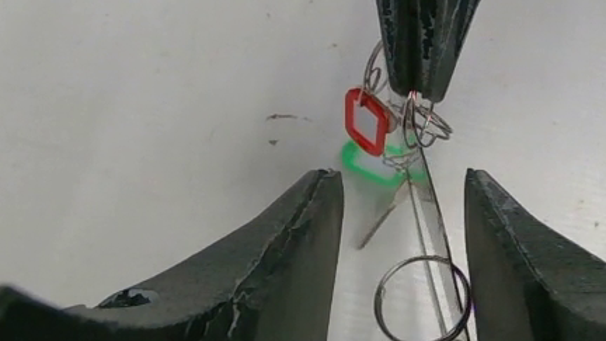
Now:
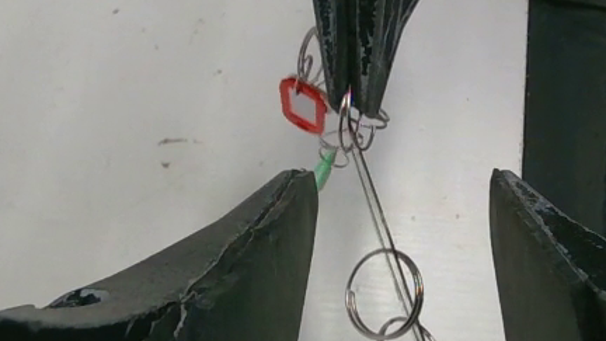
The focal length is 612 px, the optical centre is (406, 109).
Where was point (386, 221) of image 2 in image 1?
hidden
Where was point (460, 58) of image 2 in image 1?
[600, 46]
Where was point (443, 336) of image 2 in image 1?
out of view
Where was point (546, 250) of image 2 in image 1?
on the gripper
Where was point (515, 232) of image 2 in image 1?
on the gripper
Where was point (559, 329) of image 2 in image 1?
on the gripper
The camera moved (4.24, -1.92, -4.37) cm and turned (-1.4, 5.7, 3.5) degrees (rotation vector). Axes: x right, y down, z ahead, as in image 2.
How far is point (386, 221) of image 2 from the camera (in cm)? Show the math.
In image 1: hidden, so can't triangulate
Depth ≈ 39.3 cm
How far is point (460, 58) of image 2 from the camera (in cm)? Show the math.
In image 1: (600, 46)
Lens distortion: small
Without the rotation = (600, 46) rotated by (1.4, -5.7, -3.5) degrees = (531, 23)
Parallax in x = 531 − 460 = 71 px
Pixels from centre = 531 − 406 = 125 px
Depth = (focal length × move right − pixels from centre × move ahead) ÷ parallax = (612 × 4.24 − 125 × (-4.37)) ÷ 71 = (2594.88 − (-546.25)) ÷ 71 = 3141.13 ÷ 71 = 44.2 cm
